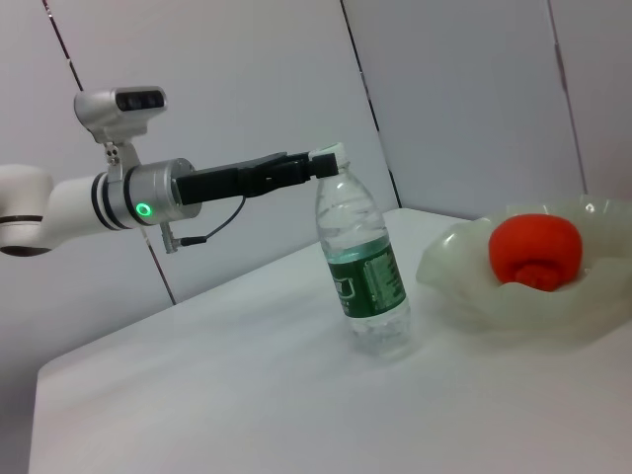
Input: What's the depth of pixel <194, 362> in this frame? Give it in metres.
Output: 0.683 m
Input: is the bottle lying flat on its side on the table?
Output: no, it's tilted but mostly upright.
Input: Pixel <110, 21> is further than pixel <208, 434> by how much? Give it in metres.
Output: 0.282 m
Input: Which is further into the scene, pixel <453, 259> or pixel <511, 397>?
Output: Pixel <453, 259>
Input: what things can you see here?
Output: there's a robot arm with a black gripper, a clear plastic bottle with a green label, a pale bowl with a round red thing in it, and a white table.
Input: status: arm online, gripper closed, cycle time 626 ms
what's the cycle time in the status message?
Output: 626 ms
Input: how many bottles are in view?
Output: there's just one bottle.
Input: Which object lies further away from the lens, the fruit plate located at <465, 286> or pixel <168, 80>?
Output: Pixel <168, 80>
